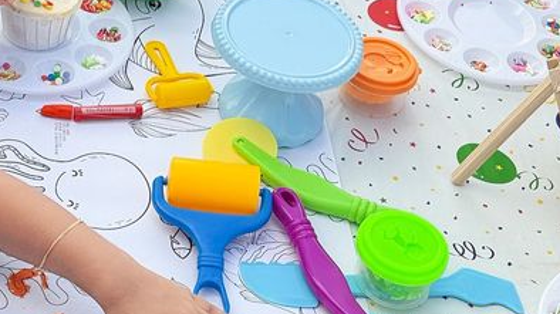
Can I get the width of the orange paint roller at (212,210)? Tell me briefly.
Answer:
I'd say 0.09 meters.
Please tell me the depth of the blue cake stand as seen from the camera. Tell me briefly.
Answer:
Roughly 1.45 meters from the viewpoint.
